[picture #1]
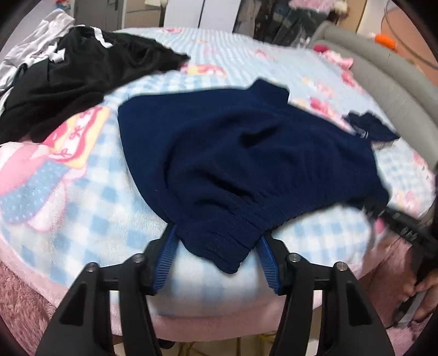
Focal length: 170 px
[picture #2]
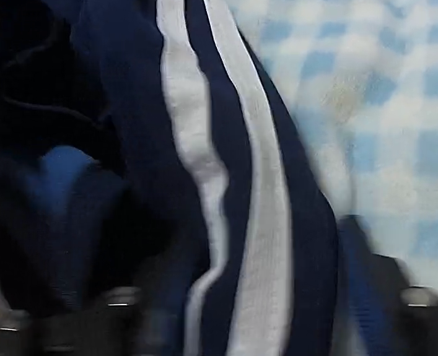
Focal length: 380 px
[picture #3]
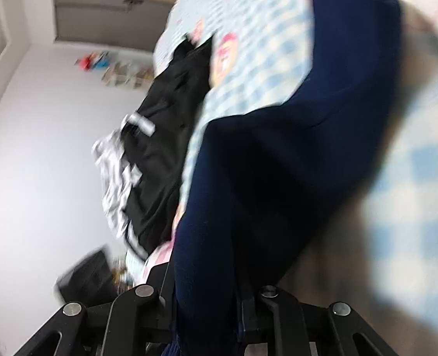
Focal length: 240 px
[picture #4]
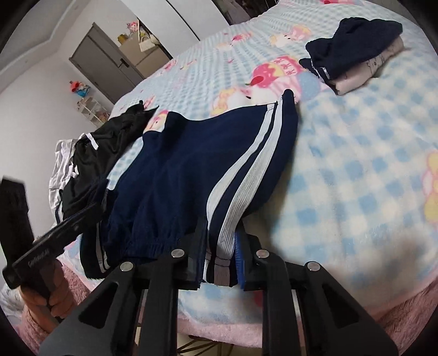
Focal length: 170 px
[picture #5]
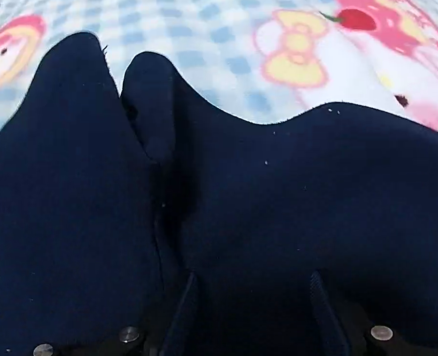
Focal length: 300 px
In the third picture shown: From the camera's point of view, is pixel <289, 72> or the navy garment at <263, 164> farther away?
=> Pixel <289, 72>.
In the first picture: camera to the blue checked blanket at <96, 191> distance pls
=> Approx. 11.4 centimetres.
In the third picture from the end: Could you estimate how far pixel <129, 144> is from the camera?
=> Approx. 56.0 centimetres.
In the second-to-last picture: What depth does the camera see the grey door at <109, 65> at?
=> Approx. 188.3 centimetres.
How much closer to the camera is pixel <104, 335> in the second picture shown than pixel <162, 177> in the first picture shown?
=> 5.1 centimetres.
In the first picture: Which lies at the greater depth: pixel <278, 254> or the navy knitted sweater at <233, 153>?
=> The navy knitted sweater at <233, 153>.
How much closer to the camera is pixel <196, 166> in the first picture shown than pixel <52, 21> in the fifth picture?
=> 6.6 centimetres.
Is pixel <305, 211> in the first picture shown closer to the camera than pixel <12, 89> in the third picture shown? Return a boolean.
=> True
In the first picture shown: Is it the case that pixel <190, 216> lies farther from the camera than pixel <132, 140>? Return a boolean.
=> False
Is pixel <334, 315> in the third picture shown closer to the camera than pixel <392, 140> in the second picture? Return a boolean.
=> True
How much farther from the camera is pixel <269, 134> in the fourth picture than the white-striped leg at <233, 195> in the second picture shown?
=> 6.2 centimetres.
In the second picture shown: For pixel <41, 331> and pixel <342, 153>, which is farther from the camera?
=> Pixel <342, 153>.
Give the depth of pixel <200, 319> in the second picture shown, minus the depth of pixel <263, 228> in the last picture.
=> -2.0 centimetres.
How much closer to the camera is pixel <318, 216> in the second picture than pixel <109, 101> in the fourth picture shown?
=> 227.6 centimetres.
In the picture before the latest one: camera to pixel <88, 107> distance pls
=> Approx. 192.3 centimetres.
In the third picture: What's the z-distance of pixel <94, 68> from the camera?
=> Approx. 242.2 centimetres.
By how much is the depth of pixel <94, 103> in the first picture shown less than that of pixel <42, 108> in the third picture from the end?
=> 189.3 centimetres.
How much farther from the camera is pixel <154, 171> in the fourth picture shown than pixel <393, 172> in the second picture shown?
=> 14.1 centimetres.
